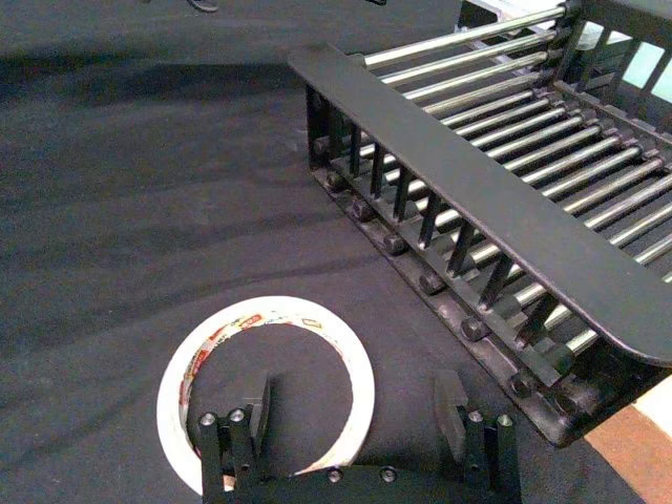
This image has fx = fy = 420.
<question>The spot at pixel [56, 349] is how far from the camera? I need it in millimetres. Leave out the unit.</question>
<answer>201</answer>
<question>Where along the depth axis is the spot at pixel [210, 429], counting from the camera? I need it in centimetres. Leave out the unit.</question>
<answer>14.8</answer>
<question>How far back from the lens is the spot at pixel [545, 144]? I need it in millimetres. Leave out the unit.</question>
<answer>307</answer>
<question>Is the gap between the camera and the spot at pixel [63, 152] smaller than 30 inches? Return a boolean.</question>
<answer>True</answer>
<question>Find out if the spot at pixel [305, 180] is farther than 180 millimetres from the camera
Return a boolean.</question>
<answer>True</answer>
